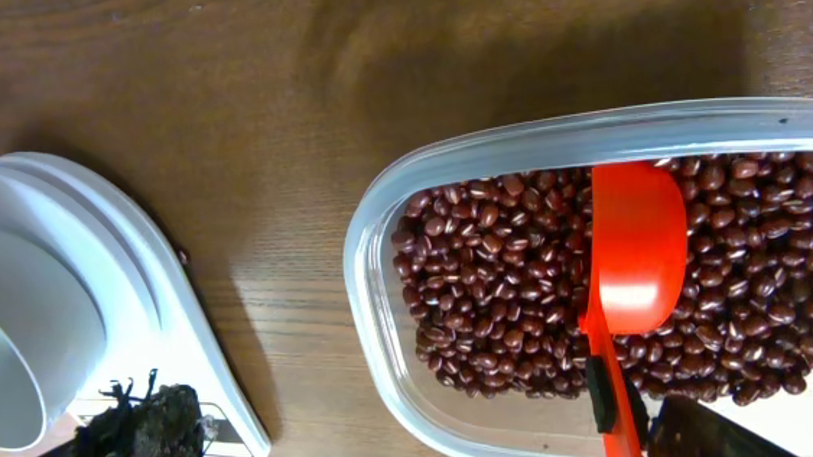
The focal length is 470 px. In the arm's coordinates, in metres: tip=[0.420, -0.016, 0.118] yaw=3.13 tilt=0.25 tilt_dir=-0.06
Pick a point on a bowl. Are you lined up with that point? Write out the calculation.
Bowl: pixel (18, 315)
Where the gripper would land: (489, 258)
Offset right in the picture ≈ -0.204 m
Offset up in the picture ≈ -0.043 m
Picture right, in the arm's axes = (cos(yaw), sin(yaw)) = (cos(3.13), sin(3.13)) = (-1.000, 0.012)
Picture up, in the arm's axes = (-sin(yaw), cos(yaw)) = (-0.012, -1.000)
Move = offset right × picture right + offset up × picture up = -0.204 × (-1.000, 0.012) + (-0.043) × (-0.012, -1.000) = (0.205, 0.041) m
New position = tip + move = (0.420, -0.016) + (0.205, 0.041) = (0.625, 0.025) m
Length of the move = √(0.205² + 0.041²) = 0.209 m
Lined up (within 0.02 m)? 0.209 ≥ 0.02, so no
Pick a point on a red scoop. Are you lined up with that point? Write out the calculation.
Red scoop: pixel (633, 258)
Where the gripper would land: (489, 258)
Offset right in the picture ≈ 0.043 m
Offset up in the picture ≈ 0.012 m
Picture right, in the arm's axes = (cos(yaw), sin(yaw)) = (cos(3.13), sin(3.13)) = (-1.000, 0.012)
Picture up, in the arm's axes = (-sin(yaw), cos(yaw)) = (-0.012, -1.000)
Move = offset right × picture right + offset up × picture up = 0.043 × (-1.000, 0.012) + 0.012 × (-0.012, -1.000) = (-0.043, -0.011) m
New position = tip + move = (0.420, -0.016) + (-0.043, -0.011) = (0.377, -0.027) m
Length of the move = √((-0.043)² + (-0.011)²) = 0.044 m
Lined up (within 0.02 m)? 0.044 ≥ 0.02, so no
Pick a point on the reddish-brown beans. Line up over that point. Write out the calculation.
Reddish-brown beans: pixel (480, 285)
Where the gripper would land: (489, 258)
Offset right in the picture ≈ -0.002 m
Offset up in the picture ≈ -0.011 m
Picture right, in the arm's axes = (cos(yaw), sin(yaw)) = (cos(3.13), sin(3.13)) = (-1.000, 0.012)
Picture up, in the arm's axes = (-sin(yaw), cos(yaw)) = (-0.012, -1.000)
Move = offset right × picture right + offset up × picture up = -0.002 × (-1.000, 0.012) + (-0.011) × (-0.012, -1.000) = (0.002, 0.011) m
New position = tip + move = (0.420, -0.016) + (0.002, 0.011) = (0.422, -0.005) m
Length of the move = √(0.002² + 0.011²) = 0.011 m
Lined up before moving (within 0.02 m)? 0.011 < 0.02, so yes
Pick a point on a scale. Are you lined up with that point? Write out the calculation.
Scale: pixel (178, 330)
Where the gripper would land: (489, 258)
Offset right in the picture ≈ -0.175 m
Offset up in the picture ≈ -0.081 m
Picture right, in the arm's axes = (cos(yaw), sin(yaw)) = (cos(3.13), sin(3.13)) = (-1.000, 0.012)
Picture up, in the arm's axes = (-sin(yaw), cos(yaw)) = (-0.012, -1.000)
Move = offset right × picture right + offset up × picture up = -0.175 × (-1.000, 0.012) + (-0.081) × (-0.012, -1.000) = (0.176, 0.079) m
New position = tip + move = (0.420, -0.016) + (0.176, 0.079) = (0.596, 0.063) m
Length of the move = √(0.176² + 0.079²) = 0.193 m
Lined up (within 0.02 m)? 0.193 ≥ 0.02, so no
